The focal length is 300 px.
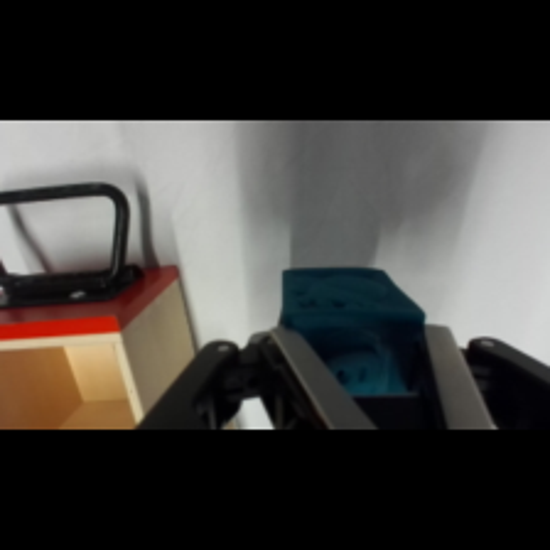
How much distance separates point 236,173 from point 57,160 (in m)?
0.11

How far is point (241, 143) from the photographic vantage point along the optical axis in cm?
17.9

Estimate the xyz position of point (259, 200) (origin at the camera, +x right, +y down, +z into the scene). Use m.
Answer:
(-0.011, -0.051, 0.192)

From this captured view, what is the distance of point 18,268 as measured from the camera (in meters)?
0.22

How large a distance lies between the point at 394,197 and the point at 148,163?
0.16 metres

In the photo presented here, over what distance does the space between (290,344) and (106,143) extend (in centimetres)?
17.1

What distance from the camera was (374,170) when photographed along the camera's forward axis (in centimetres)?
18.2

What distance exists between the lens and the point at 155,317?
0.18 metres

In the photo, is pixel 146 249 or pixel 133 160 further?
pixel 146 249

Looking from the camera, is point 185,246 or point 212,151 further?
point 185,246

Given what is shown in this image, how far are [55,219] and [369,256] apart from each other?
0.22 meters

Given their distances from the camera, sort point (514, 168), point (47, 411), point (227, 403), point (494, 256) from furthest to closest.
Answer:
1. point (47, 411)
2. point (494, 256)
3. point (514, 168)
4. point (227, 403)

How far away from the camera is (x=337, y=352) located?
117mm

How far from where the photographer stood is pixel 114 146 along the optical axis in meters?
0.18

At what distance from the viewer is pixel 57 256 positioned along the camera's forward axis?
0.21 meters

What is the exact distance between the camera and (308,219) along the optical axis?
0.20m

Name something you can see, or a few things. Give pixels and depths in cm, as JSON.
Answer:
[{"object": "blue cube", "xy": [349, 325], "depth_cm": 11.5}]

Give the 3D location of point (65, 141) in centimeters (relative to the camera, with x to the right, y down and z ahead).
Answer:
(-13.0, -8.5, 18.2)
